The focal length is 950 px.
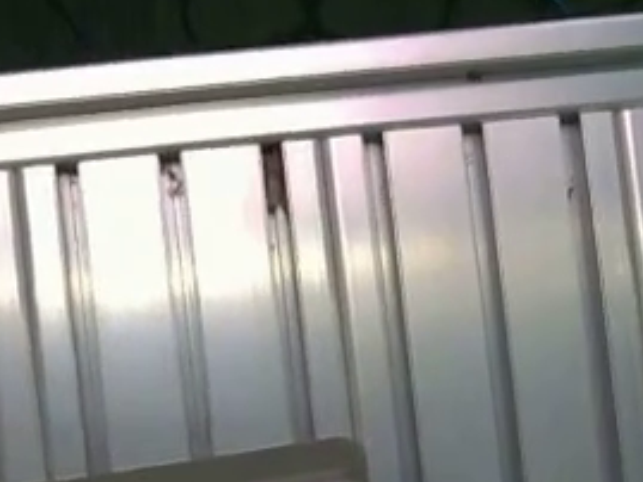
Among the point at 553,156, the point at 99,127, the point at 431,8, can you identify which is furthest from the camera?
the point at 431,8

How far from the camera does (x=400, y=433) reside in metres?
0.371

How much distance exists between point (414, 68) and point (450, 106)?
2.1 cm

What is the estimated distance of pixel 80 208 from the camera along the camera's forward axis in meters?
0.369

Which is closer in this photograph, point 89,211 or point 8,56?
point 89,211

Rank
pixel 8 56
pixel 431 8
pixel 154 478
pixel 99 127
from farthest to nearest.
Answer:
pixel 431 8 > pixel 8 56 > pixel 99 127 > pixel 154 478

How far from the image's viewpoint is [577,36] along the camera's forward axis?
40.1 cm

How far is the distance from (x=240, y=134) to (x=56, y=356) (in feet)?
0.368

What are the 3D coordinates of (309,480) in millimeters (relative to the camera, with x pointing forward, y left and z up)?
(349, 4, -90)

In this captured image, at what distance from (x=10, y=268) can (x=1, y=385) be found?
0.149 feet

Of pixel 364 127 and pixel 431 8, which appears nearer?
pixel 364 127

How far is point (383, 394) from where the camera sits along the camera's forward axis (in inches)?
14.55

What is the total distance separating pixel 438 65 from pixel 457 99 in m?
0.015

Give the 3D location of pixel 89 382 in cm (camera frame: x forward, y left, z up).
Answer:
(35.8, 9.0, -5.5)

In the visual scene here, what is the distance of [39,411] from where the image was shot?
13.85 inches

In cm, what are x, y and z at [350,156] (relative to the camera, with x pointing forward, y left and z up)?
(38.2, -1.0, 3.2)

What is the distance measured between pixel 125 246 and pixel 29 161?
0.050 m

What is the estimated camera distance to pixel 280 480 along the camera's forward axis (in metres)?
0.349

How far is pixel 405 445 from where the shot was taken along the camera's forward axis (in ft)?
1.216

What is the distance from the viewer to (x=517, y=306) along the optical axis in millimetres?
384

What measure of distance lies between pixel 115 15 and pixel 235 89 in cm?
91.9

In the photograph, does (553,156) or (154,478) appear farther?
(553,156)

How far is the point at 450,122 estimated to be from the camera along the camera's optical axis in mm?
391
